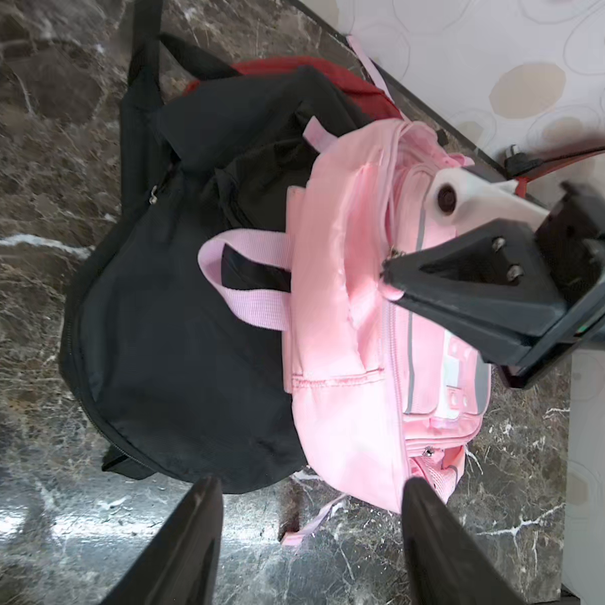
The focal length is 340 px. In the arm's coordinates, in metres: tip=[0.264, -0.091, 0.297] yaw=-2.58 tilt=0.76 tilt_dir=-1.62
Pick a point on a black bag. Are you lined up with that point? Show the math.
Black bag: pixel (170, 372)
Where the gripper would land, going straight down: (185, 397)
Gap right in the image ≈ -0.012 m
Gap up in the image ≈ 0.020 m
Image right, in the arm's axes = (cos(yaw), sin(yaw)) = (cos(-2.58), sin(-2.58)) = (-0.846, -0.533)
Image up, in the arm's axes = (-sin(yaw), cos(yaw)) = (0.533, -0.846)
Move = gap right * image right + gap up * image up = -0.012 * (-0.846, -0.533) + 0.020 * (0.533, -0.846) = (0.021, -0.011) m
Goal = tip + move = (0.264, -0.091) + (0.021, -0.011) = (0.285, -0.102) m
Length of the move = sqrt(0.021^2 + (-0.011)^2) = 0.024 m
Lined up (within 0.02 m)? 0.024 >= 0.02, so no
